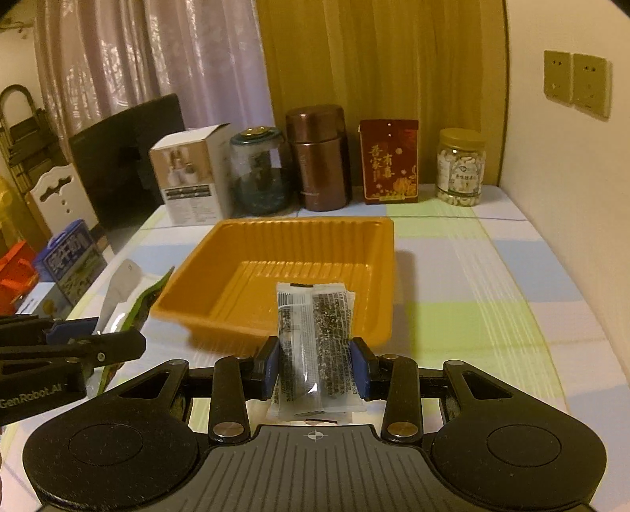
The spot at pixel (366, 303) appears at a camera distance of 14.4 inches.
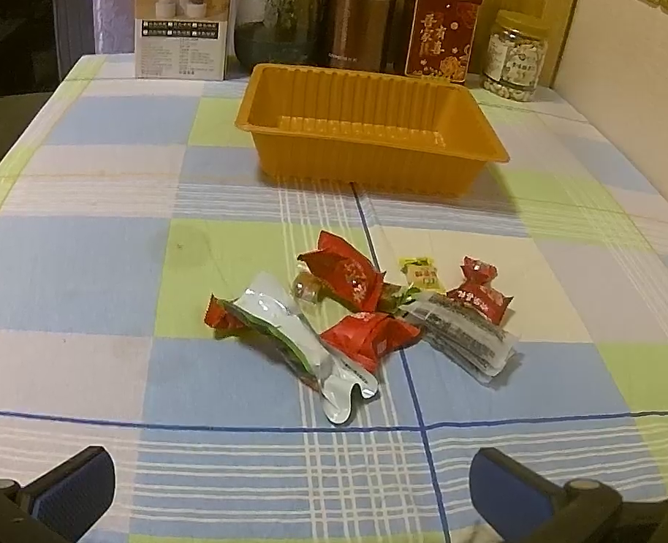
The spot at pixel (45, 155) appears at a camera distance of 21.3 inches.
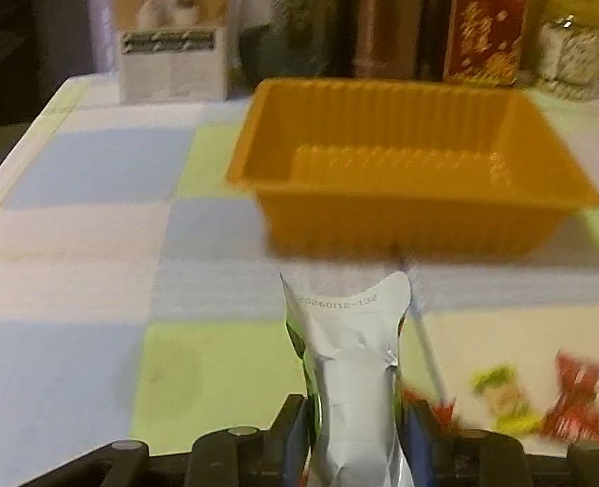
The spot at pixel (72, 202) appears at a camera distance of 17.7 inches.
